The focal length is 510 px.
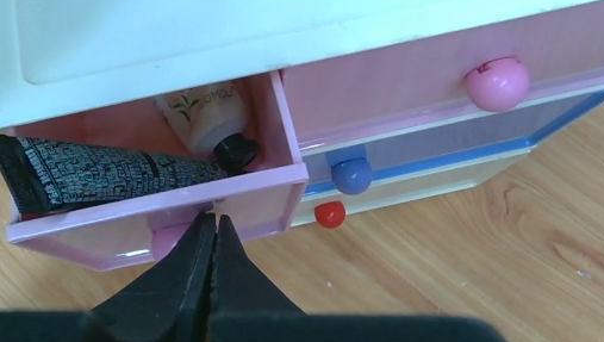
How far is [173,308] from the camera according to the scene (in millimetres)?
79

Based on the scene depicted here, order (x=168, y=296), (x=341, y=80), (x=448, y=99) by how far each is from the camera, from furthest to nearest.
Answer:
(x=448, y=99)
(x=341, y=80)
(x=168, y=296)

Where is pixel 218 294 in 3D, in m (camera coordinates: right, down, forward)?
(-0.014, 0.021, 0.087)

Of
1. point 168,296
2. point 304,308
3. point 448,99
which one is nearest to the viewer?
point 168,296

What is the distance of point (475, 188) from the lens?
0.380 m

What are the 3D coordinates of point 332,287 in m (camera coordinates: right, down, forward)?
(0.019, 0.078, 0.351)

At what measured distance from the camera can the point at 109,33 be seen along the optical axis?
12.8cm

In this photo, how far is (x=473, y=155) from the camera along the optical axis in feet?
0.942

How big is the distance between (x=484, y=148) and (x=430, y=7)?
6.53 inches

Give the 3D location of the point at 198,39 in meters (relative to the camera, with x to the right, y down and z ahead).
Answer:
(-0.027, -0.034, 0.130)

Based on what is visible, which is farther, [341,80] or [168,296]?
[341,80]

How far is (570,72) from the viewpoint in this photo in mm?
203

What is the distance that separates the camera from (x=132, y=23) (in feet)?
0.426

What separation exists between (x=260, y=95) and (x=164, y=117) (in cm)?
3.2

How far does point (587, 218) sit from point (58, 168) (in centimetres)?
36.6

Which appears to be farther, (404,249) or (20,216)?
(404,249)

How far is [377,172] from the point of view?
0.916ft

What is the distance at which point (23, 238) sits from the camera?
4.41 inches

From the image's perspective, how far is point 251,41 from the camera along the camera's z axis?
0.131 metres

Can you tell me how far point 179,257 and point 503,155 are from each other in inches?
9.09

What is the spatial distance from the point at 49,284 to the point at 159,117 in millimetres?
241

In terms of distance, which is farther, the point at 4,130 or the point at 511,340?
the point at 511,340

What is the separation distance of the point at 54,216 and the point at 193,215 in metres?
0.036
